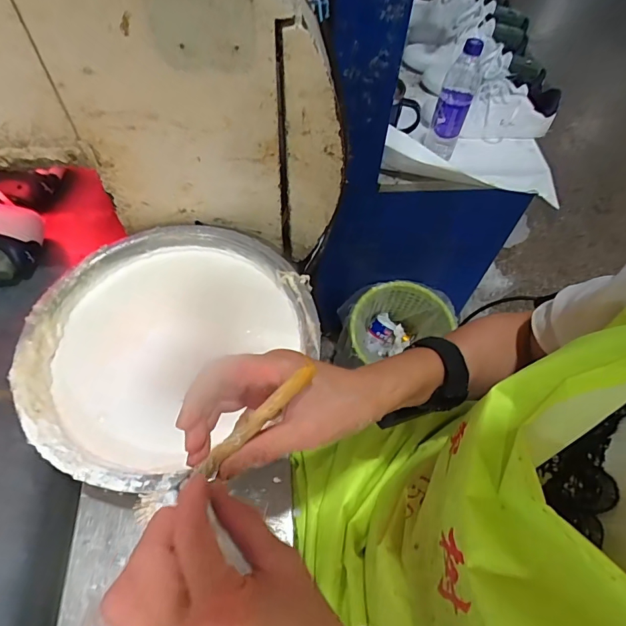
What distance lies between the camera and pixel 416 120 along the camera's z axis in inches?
33.29

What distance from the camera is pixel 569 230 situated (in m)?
1.533

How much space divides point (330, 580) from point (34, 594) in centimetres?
31.9

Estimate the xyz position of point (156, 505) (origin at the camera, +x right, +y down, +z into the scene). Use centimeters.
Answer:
(-9.6, 11.8, 26.3)

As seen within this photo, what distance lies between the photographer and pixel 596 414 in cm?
21.4

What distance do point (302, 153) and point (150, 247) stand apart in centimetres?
24.0

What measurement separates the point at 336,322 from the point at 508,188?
59.7cm

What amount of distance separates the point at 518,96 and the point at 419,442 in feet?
2.392

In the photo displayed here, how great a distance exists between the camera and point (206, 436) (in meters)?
0.279

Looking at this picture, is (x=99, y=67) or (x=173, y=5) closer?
(x=173, y=5)

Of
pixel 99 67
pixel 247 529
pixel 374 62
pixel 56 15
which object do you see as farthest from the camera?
pixel 374 62

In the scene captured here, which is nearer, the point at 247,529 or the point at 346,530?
the point at 247,529

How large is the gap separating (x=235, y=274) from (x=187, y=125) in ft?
0.646

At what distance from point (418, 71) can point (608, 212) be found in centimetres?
105.0

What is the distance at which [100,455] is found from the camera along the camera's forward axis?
437mm

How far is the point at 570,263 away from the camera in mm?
1517

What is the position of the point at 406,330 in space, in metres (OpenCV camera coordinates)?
(0.275, 0.050, 1.259)

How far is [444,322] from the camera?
114.9cm

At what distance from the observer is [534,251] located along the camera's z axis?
1492 mm

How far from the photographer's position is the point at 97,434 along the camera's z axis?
0.452 metres

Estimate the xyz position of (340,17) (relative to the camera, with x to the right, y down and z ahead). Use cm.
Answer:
(3.7, -39.4, 57.0)

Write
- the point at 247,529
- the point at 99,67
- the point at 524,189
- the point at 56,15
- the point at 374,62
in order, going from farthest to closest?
the point at 524,189, the point at 374,62, the point at 99,67, the point at 56,15, the point at 247,529

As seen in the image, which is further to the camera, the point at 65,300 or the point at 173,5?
the point at 65,300
